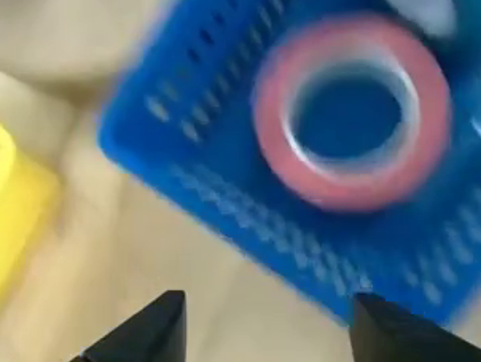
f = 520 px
Query: What's the minimum gripper opening that fits around the pink tape roll? Measure in metres. Digits only.
Result: 0.058
Query: Along the viewing direction, how far away is the pink tape roll? Measure in metres. Digits only.
Result: 0.172
